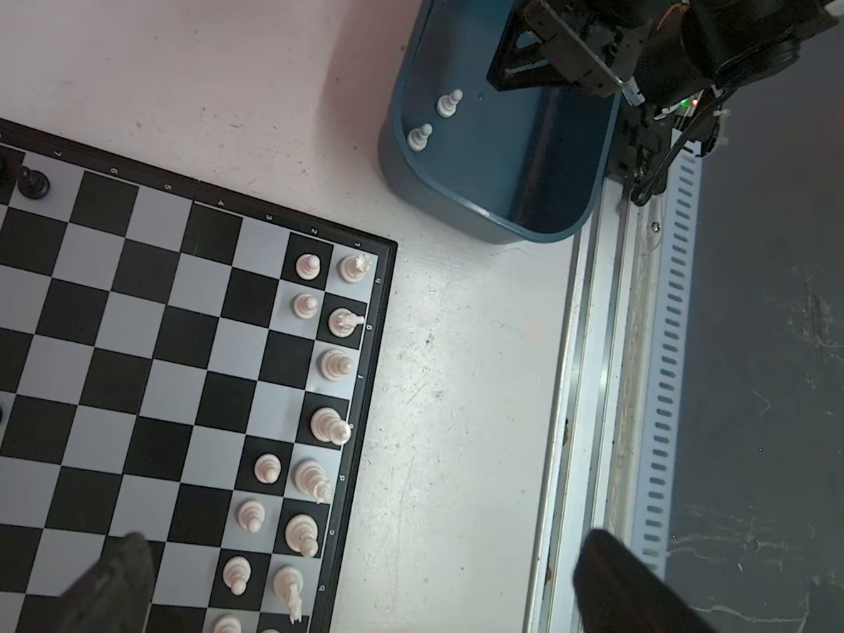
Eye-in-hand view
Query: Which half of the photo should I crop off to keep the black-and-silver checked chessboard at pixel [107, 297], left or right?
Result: right
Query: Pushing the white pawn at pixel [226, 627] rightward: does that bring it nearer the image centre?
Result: yes
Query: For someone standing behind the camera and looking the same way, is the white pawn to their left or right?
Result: left
